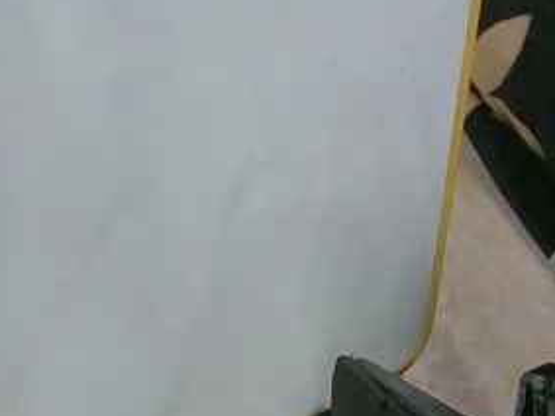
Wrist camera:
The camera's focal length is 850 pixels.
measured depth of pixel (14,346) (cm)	28.6
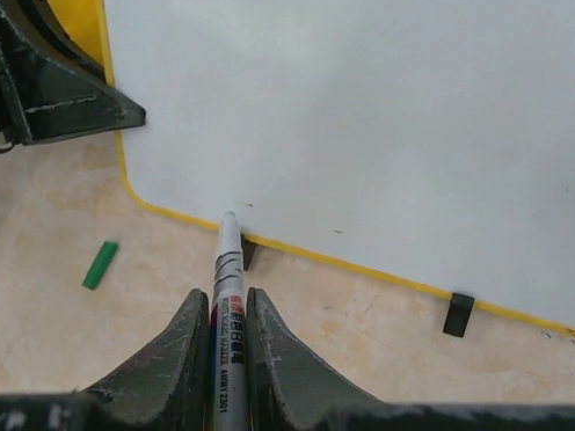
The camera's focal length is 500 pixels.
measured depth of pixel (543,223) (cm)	27.6
